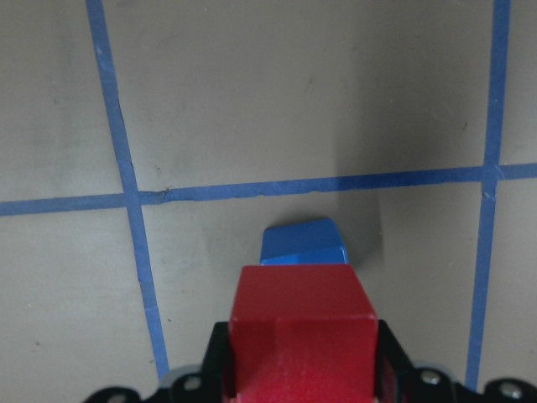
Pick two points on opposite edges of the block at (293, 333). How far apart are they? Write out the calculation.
Physical span ≈ 5.1 cm
Edges: (230, 333), (377, 333)
Apparent span = 377 − 230 = 147 px
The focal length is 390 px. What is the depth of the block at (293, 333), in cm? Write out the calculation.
Depth = focal length × physical span / apparent span = 390 × 5.1 / 147 = 13.5 cm
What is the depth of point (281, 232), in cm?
25.8
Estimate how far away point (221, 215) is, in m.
0.266
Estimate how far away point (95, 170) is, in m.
0.258
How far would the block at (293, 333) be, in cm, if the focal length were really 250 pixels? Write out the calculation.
Depth = focal length × physical span / apparent span = 250 × 5.1 / 147 = 8.7 cm
